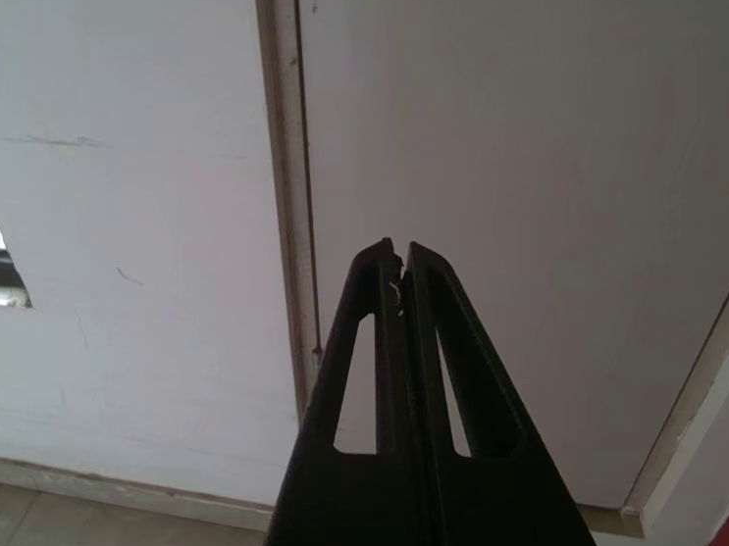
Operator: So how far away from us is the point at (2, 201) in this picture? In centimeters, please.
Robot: 81.1 cm
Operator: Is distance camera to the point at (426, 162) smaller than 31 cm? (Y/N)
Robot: N
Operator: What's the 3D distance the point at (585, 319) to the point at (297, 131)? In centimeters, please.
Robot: 41.9 cm
